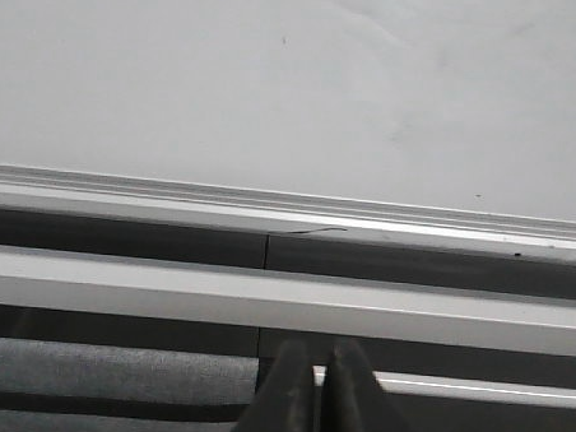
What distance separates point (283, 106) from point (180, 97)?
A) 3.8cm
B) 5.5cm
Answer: A
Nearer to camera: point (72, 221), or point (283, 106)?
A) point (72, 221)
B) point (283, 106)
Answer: B
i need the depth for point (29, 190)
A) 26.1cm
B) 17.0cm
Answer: A
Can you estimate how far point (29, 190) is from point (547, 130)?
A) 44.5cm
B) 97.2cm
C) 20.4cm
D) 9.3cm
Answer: C
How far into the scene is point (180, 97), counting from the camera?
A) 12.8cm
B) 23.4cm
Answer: B
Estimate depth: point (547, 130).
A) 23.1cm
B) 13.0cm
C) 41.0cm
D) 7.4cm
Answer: A
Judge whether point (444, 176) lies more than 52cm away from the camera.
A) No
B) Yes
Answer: A
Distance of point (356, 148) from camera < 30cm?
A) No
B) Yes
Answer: B
